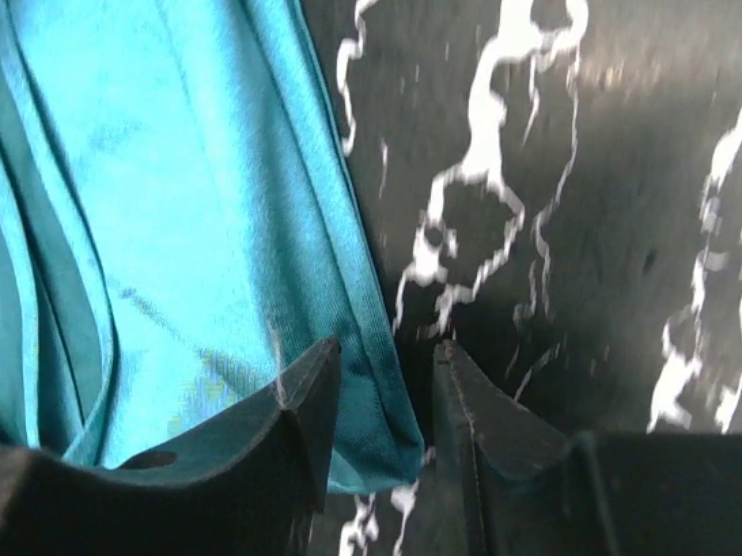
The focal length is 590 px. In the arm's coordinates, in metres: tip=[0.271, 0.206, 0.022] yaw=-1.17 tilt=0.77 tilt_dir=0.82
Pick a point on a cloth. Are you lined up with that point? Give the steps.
Cloth: pixel (86, 87)
Going straight down, the gripper lands at: (388, 348)
Error right in the image ≈ -0.089 m
Error up in the image ≈ 0.069 m
Image right, in the arm's axes = (cos(yaw), sin(yaw)) = (cos(-1.17), sin(-1.17)) = (0.390, -0.921)
Image up, in the arm's axes = (-sin(yaw), cos(yaw)) = (0.921, 0.390)
Move = error right × image right + error up × image up = -0.089 × (0.390, -0.921) + 0.069 × (0.921, 0.390) = (0.029, 0.109) m
New position = tip + move = (0.271, 0.206) + (0.029, 0.109) = (0.300, 0.315) m
Length of the move = √(0.029² + 0.109²) = 0.113 m
Lined up (within 0.02 m)? 0.113 ≥ 0.02, so no
